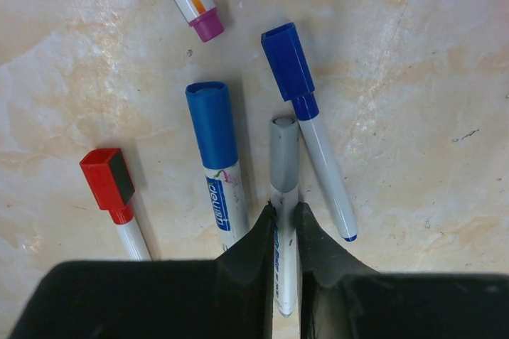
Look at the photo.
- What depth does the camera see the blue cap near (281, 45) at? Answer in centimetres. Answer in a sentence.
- The blue cap near (281, 45) sits 10.0 centimetres from the camera.
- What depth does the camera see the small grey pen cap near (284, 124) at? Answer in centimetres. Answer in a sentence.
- The small grey pen cap near (284, 124) sits 12.2 centimetres from the camera.
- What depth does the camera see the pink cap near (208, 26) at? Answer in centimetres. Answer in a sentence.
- The pink cap near (208, 26) sits 9.9 centimetres from the camera.
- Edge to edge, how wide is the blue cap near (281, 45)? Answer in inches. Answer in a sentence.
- The true width of the blue cap near (281, 45) is 0.5 inches.
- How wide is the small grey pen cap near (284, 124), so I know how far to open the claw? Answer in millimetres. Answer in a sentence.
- Width-wise, the small grey pen cap near (284, 124) comes in at 12 millimetres.
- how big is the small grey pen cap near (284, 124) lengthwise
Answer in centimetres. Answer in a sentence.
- The overall length of the small grey pen cap near (284, 124) works out to 3.2 centimetres.
